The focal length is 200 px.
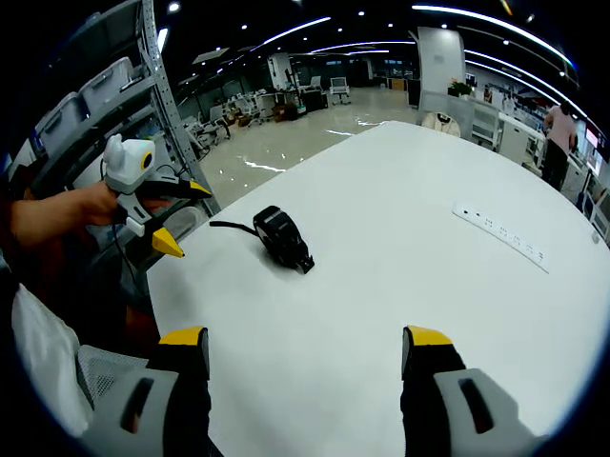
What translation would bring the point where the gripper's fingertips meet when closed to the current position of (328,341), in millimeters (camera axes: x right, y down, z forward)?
(20, 73, 103)

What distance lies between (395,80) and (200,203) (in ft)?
21.289

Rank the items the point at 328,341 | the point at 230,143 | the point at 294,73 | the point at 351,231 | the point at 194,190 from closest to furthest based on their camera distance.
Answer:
the point at 328,341 → the point at 194,190 → the point at 351,231 → the point at 230,143 → the point at 294,73

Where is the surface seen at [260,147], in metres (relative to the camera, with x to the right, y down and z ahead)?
(-0.809, -1.472, 3.109)

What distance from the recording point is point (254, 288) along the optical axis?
0.304 metres

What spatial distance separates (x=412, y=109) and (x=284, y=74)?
3688 mm

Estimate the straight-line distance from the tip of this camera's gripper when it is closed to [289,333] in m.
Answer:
0.140

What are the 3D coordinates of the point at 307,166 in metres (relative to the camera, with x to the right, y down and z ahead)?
(-0.004, -0.199, 0.565)

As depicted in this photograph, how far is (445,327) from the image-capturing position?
20.3cm

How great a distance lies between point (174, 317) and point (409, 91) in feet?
20.682

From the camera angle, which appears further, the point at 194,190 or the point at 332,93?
the point at 332,93

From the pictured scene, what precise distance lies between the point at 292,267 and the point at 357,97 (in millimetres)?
6096

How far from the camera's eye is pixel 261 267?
1.091 ft

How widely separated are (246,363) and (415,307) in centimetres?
23.8

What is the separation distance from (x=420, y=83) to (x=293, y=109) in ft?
10.892

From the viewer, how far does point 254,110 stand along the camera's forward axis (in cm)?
434.5

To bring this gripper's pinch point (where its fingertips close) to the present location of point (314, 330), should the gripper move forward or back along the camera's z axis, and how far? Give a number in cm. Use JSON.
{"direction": "forward", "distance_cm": 11.6}

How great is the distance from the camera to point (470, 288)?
0.748 feet

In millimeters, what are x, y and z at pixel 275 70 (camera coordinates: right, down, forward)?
(-952, -4744, 4376)

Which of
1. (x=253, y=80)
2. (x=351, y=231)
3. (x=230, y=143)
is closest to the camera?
(x=351, y=231)

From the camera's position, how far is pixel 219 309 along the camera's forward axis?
28.3cm

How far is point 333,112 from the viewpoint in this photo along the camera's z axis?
4.067 metres

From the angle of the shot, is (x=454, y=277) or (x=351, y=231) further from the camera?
(x=351, y=231)

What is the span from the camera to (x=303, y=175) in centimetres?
52.8

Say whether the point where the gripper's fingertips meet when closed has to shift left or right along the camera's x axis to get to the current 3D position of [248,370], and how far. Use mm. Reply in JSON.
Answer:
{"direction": "left", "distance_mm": 83}

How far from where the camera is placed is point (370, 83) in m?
4.939

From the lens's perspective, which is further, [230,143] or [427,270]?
[230,143]
